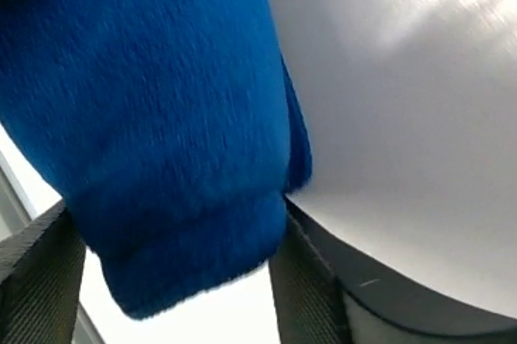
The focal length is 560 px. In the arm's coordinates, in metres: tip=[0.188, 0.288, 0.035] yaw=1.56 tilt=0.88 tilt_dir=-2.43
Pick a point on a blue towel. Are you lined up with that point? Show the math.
Blue towel: pixel (137, 79)
Spot straight below the gripper: (225, 170)
Offset right in the image ~ 0.013 m (as if seen from straight overhead; perspective puts the point's pixel left of the landing spot)
Offset up in the image ~ 0.036 m
Image right, in the arm's axes = (cos(yaw), sin(yaw)) = (cos(1.56), sin(1.56)) = (0.011, 1.000)
Image up, in the arm's axes = (-sin(yaw), cos(yaw)) = (-1.000, 0.011)
Move = offset right * image right + offset up * image up = 0.013 * (0.011, 1.000) + 0.036 * (-1.000, 0.011) = (-0.036, 0.013) m
Goal = tip + move = (0.188, 0.288) + (-0.036, 0.013) = (0.152, 0.301) m
Distance to move = sqrt((-0.036)**2 + 0.013**2) = 0.038 m
Lined up (within 0.02 m)? 0.038 >= 0.02, so no
